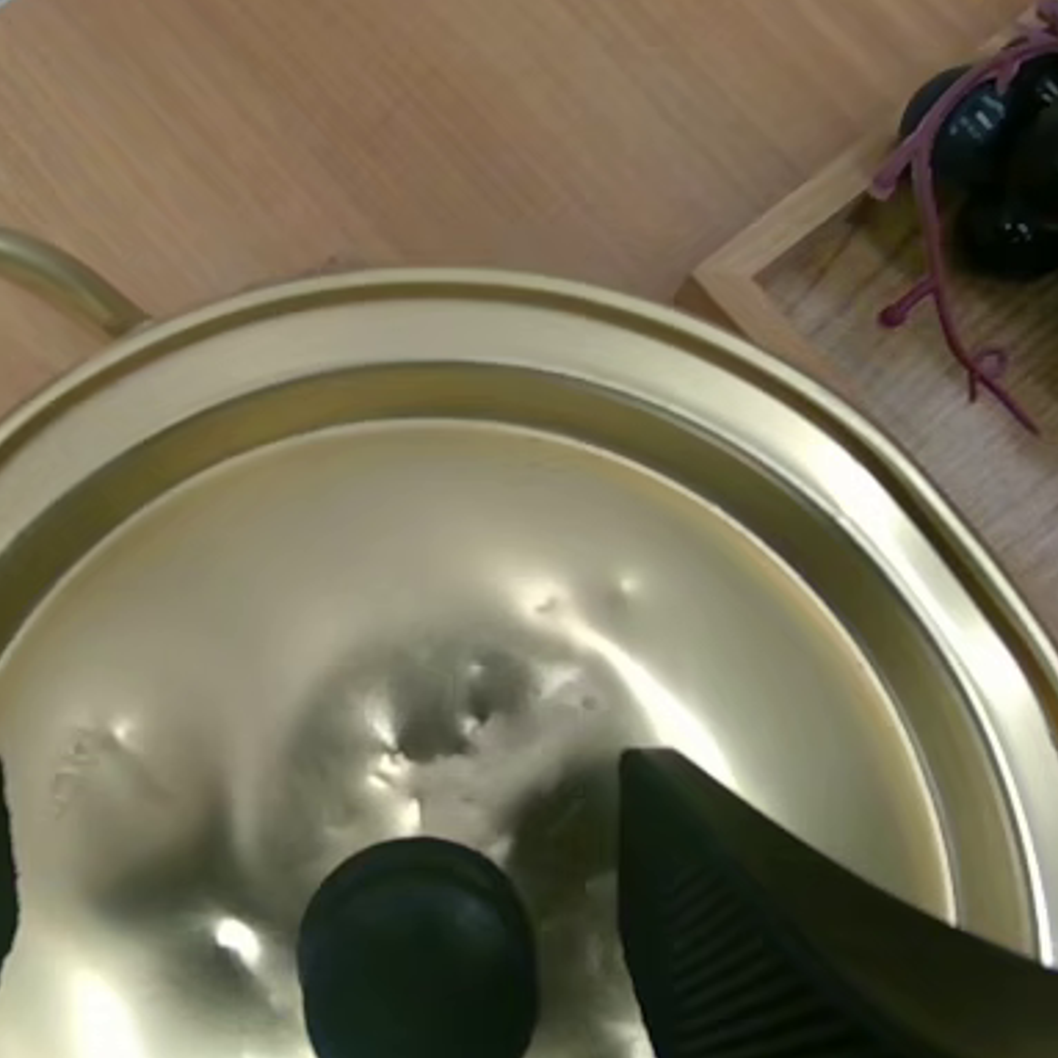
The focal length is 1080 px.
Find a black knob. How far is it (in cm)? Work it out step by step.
Location: (418, 973)
Opposite edges: (304, 998), (535, 961)
Size in pixels = sqrt((535 - 304)^2 + (998 - 961)^2) = 234 px
True size: about 2.4 cm
Depth = focal length * true size / size in pixels = 1080 * 2.4 / 234 = 11.1 cm
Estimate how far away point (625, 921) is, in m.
0.115
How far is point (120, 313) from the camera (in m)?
0.146
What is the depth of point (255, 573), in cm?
14.3
